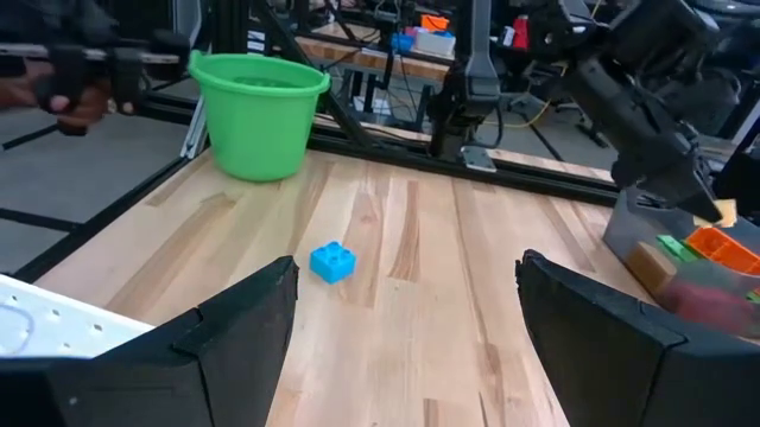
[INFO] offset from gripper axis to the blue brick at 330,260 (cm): left: 6; down: 12
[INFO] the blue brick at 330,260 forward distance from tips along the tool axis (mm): 228
